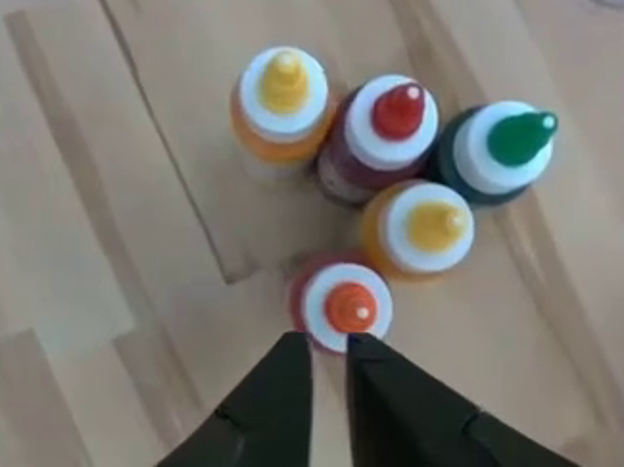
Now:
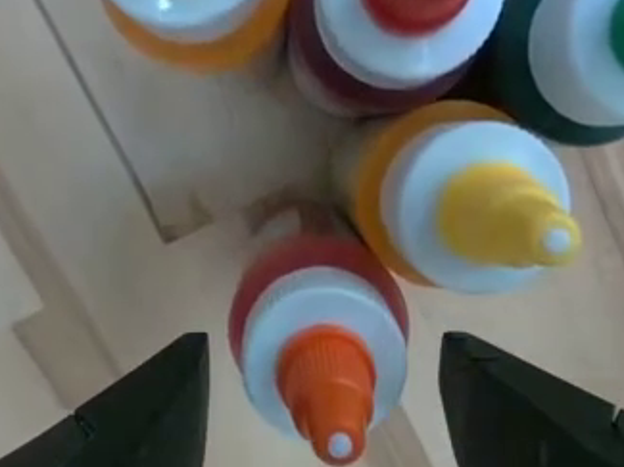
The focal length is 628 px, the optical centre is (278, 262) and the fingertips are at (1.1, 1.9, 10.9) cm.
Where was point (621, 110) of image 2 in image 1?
[498, 183]
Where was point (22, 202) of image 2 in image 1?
[130, 253]
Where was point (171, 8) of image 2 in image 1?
[278, 122]
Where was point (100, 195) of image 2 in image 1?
[185, 250]
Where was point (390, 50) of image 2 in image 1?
[385, 148]
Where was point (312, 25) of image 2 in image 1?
[342, 138]
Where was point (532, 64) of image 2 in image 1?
[455, 160]
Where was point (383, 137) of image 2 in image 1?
[379, 200]
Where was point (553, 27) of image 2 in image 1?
[463, 141]
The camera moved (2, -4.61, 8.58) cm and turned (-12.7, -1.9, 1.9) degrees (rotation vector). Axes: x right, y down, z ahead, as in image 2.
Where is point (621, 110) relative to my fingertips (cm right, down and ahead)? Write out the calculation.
In image 1: (498, 183)
Lens distortion: small
Without the rotation = (498, 183) rotated by (12.7, 1.9, -1.9) degrees = (530, 25)
Disparity in x = 530 - 621 = -91 px
Pixels from centre = 530 - 278 = 252 px
Depth = (focal length * move right - pixels from centre * move ahead) / disparity = (628 * 2 - 252 * 8.58) / (-91) = (1256 - 2162.16) / (-91) = -906.16 / (-91) = 10.0 cm
Right of the camera = (x - centre x) * depth / focal length = (621 - 278) * 10.0 / 628 = 5.5 cm
Down from the camera = (y - centre y) * depth / focal length = (110 - 262) * 10.0 / 628 = -2.4 cm
Offset = (right, down, depth) - fingertips = (5.5, -2.4, 10.0) - (1.1, 1.9, 10.9) = (4.4, -4.3, -0.9) cm
Would the fingertips close on that exact spot? no
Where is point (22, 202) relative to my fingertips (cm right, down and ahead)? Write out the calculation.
In image 1: (130, 253)
Lens distortion: small
Without the rotation = (130, 253) rotated by (12.7, 1.9, -1.9) degrees = (146, 116)
Disparity in x = 146 - 22 = 124 px
Pixels from centre = 146 - 278 = -132 px
Depth = (focal length * move right - pixels from centre * move ahead) / disparity = (628 * 2 - (-132) * 8.58) / 124 = (1256 - (-1132.56)) / 124 = 2388.56 / 124 = 19.3 cm
Right of the camera = (x - centre x) * depth / focal length = (22 - 278) * 19.3 / 628 = -7.9 cm
Down from the camera = (y - centre y) * depth / focal length = (202 - 262) * 19.3 / 628 = -1.8 cm
Offset = (right, down, depth) - fingertips = (-7.9, -1.8, 19.3) - (1.1, 1.9, 10.9) = (-9.0, -3.7, 8.4) cm
Would the fingertips close on that exact spot? no
